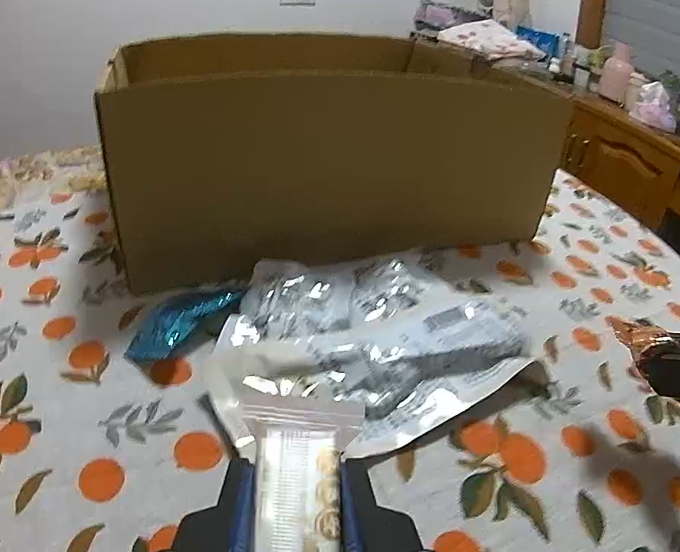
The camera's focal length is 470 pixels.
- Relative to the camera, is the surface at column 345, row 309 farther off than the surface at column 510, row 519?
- yes
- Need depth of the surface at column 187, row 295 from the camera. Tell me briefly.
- The depth is 237 millimeters.
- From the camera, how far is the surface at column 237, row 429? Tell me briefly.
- Its depth is about 183 millimeters.
